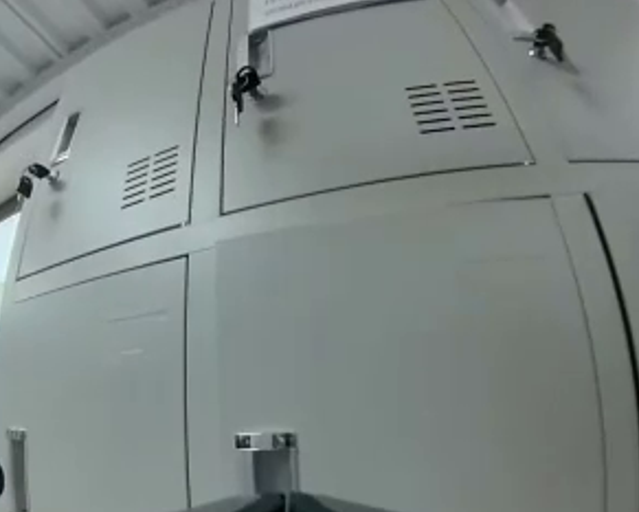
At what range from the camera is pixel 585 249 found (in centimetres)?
21.3

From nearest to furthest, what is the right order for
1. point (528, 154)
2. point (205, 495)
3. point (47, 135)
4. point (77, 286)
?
point (205, 495)
point (528, 154)
point (77, 286)
point (47, 135)

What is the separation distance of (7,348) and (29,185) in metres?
0.203

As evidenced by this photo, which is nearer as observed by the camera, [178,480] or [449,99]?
[178,480]

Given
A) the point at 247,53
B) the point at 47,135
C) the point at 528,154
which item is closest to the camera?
the point at 528,154

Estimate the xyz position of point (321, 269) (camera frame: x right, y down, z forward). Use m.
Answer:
(0.002, 0.009, 0.241)

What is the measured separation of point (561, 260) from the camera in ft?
0.698

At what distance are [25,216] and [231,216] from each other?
13.05 inches

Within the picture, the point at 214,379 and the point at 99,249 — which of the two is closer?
the point at 214,379

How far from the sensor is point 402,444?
0.596ft

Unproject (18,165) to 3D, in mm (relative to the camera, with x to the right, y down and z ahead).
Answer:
(-1655, -602, 1468)

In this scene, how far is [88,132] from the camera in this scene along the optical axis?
0.390 metres

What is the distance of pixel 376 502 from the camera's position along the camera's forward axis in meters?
0.168

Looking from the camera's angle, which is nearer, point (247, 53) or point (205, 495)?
point (205, 495)

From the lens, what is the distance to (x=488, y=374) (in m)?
0.191

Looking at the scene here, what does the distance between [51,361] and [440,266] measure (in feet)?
1.184

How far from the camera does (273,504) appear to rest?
0.280ft

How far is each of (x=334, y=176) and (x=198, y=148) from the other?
146 mm

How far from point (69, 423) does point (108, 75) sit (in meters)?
0.497

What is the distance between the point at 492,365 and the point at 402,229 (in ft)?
0.366

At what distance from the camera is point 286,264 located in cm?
24.7

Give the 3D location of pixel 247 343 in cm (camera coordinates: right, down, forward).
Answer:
(-5.2, 6.2, 22.7)

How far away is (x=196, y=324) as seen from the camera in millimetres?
241
